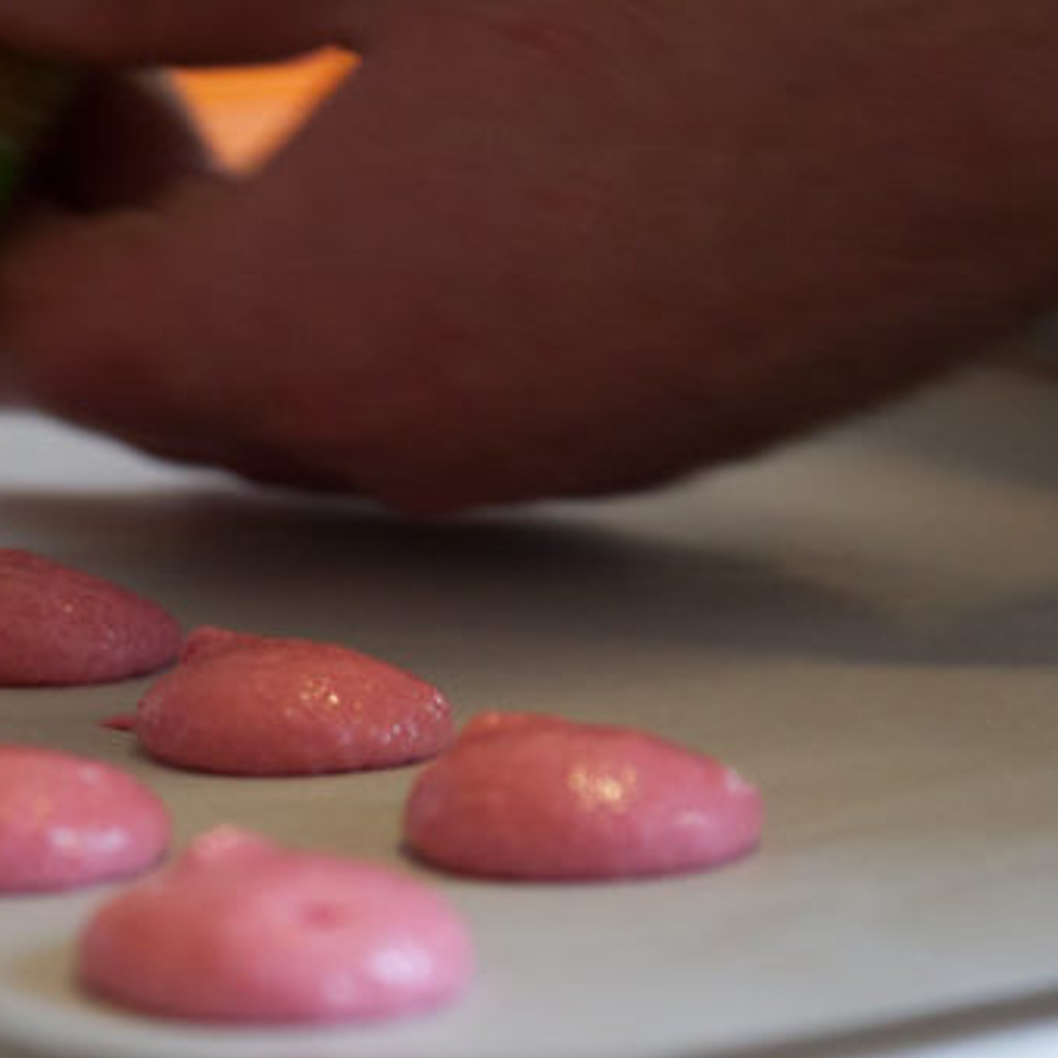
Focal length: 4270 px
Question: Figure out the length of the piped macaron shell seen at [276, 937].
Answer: Approximately 4 centimeters

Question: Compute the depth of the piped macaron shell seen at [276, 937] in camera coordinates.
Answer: Approximately 41 centimeters

